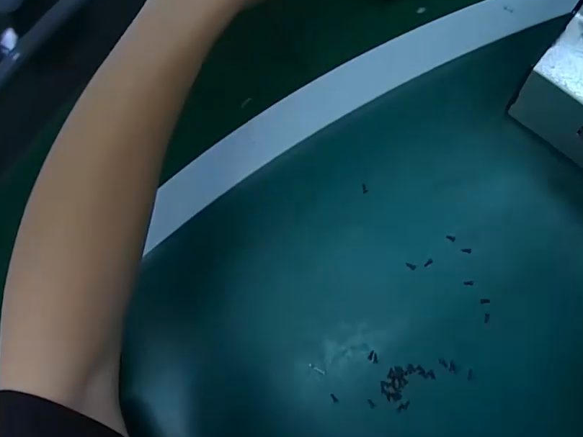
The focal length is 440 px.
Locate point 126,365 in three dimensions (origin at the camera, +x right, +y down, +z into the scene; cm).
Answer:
(-14.1, 10.7, 33.0)

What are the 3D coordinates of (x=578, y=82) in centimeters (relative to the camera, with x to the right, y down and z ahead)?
(15.1, -8.5, 20.4)

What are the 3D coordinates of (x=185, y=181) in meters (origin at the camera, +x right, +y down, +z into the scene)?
(-0.084, -0.030, 0.339)

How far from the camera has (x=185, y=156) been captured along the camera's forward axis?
0.347 meters

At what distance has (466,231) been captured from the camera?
283 millimetres

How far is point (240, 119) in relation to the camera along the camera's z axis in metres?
0.351

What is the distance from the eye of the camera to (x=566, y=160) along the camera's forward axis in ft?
0.888

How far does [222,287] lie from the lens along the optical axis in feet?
1.065

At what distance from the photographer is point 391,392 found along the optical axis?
0.916 ft

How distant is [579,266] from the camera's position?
10.07 inches

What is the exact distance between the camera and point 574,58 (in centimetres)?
20.7

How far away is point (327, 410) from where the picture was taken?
29.0 cm
